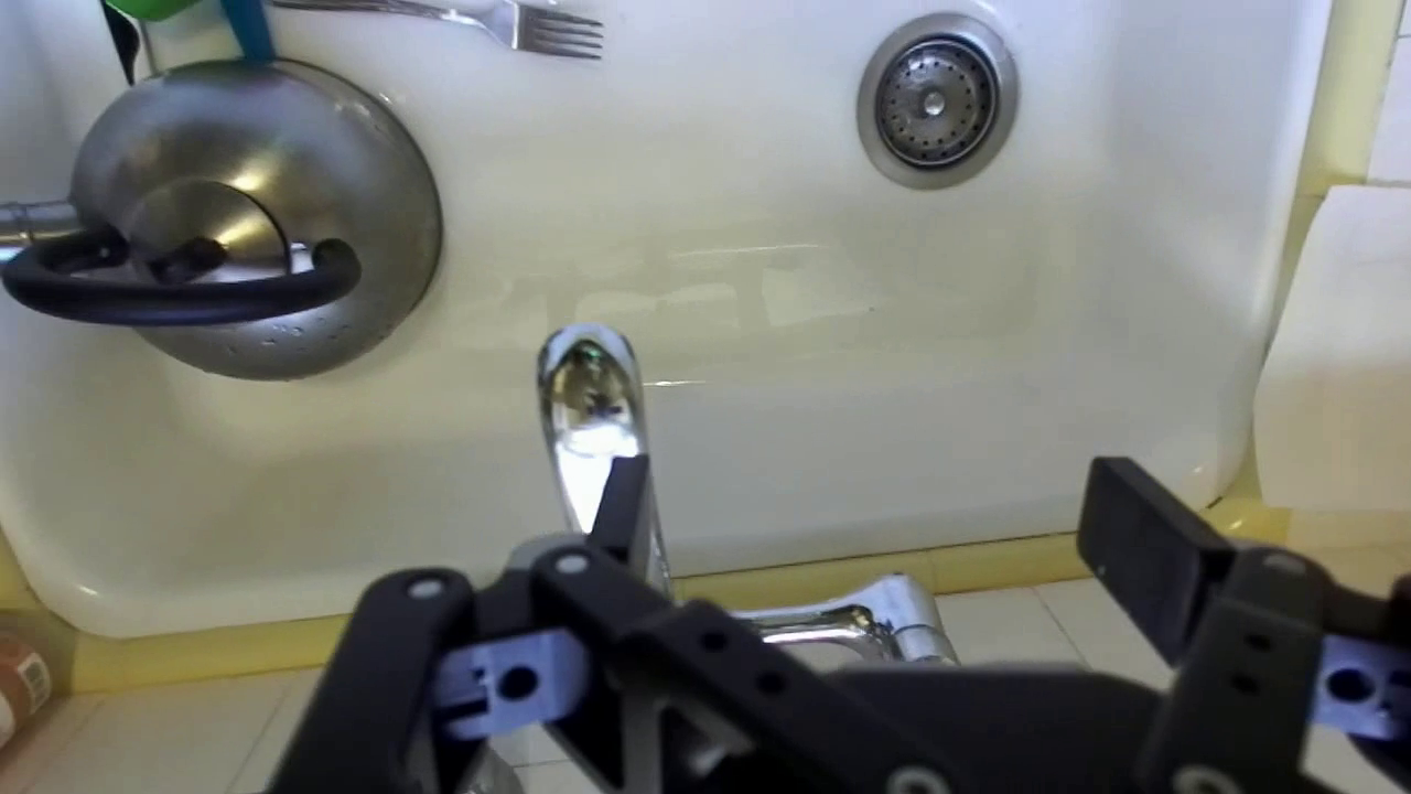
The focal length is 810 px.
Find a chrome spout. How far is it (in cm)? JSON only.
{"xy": [590, 378], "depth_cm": 21.2}
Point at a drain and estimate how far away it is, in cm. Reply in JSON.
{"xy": [938, 97], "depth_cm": 54.8}
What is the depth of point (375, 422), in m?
0.604
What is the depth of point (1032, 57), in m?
0.541
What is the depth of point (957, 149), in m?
0.563
